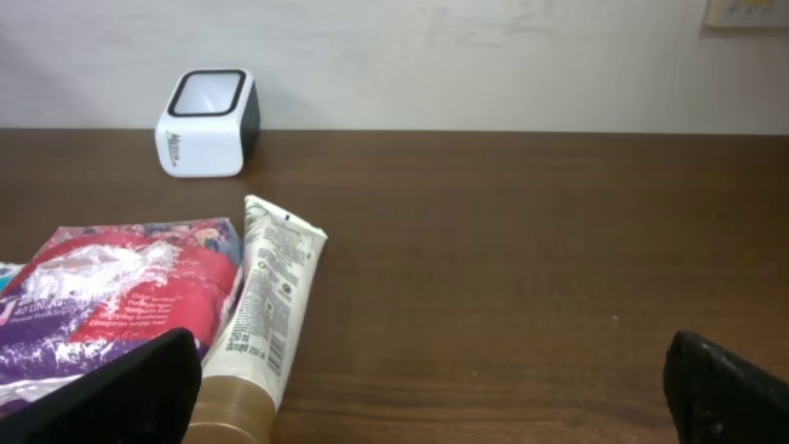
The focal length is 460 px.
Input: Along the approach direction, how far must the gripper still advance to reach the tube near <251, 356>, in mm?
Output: 108
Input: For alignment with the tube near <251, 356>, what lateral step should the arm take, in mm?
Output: left by 91
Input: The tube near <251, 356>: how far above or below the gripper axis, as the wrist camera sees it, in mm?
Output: down by 109
